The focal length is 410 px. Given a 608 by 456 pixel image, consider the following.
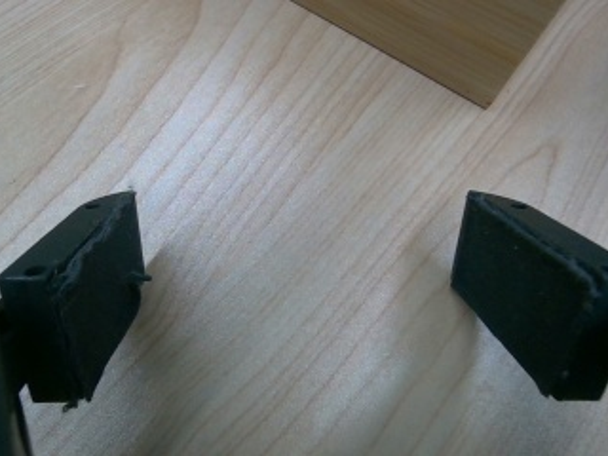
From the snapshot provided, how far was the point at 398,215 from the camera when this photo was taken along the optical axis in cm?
11.1

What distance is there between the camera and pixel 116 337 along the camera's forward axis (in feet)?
0.239

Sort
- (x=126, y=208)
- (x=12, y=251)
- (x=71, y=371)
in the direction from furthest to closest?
(x=12, y=251)
(x=126, y=208)
(x=71, y=371)

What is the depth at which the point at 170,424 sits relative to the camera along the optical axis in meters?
0.086

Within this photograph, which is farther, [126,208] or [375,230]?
[375,230]

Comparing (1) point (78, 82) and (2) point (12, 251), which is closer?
(2) point (12, 251)

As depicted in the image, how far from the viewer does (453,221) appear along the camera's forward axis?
111 mm

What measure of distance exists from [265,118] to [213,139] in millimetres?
16

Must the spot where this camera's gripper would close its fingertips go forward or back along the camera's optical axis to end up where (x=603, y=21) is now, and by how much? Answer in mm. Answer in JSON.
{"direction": "forward", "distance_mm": 37}

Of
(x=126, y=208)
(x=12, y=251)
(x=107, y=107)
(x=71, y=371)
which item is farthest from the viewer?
(x=107, y=107)

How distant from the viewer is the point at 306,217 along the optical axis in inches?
4.27

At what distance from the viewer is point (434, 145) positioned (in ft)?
0.398

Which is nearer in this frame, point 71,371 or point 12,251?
point 71,371

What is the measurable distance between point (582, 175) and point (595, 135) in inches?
0.63

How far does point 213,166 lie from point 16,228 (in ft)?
0.177

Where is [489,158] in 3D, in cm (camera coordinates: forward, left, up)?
(12.1, -5.2, 2.0)

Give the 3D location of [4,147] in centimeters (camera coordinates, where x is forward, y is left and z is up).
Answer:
(11.1, 8.6, 2.3)

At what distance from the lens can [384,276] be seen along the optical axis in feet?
0.339

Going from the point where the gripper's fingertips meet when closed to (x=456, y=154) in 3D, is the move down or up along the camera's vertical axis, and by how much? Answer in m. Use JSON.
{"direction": "up", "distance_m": 0.023}

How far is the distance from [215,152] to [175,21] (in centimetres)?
5.6

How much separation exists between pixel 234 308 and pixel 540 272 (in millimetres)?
62

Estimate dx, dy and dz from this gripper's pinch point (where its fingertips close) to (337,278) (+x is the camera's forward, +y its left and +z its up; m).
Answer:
(-0.010, -0.008, -0.010)

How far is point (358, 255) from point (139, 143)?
68 millimetres

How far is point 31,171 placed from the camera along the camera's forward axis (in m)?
0.108

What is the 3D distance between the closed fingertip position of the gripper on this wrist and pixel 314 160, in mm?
21

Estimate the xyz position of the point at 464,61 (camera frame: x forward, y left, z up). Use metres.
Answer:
(0.121, -0.045, 0.047)

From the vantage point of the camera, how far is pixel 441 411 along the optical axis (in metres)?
0.091
